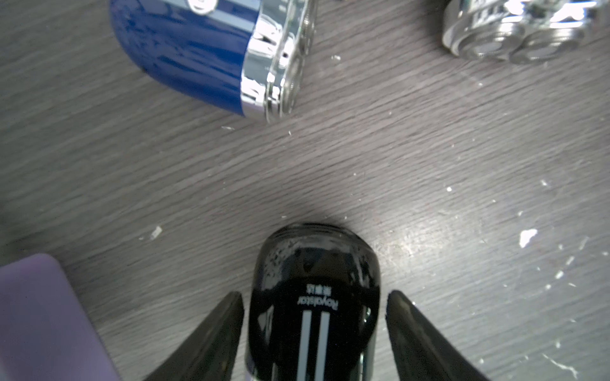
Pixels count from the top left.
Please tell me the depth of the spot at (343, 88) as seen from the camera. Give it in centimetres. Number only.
10.3

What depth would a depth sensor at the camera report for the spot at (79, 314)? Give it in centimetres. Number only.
10.8

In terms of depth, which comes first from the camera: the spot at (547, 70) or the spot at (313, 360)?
spot at (313, 360)

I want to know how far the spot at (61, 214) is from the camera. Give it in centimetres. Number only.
10.4

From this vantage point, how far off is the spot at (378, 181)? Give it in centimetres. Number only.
10.8

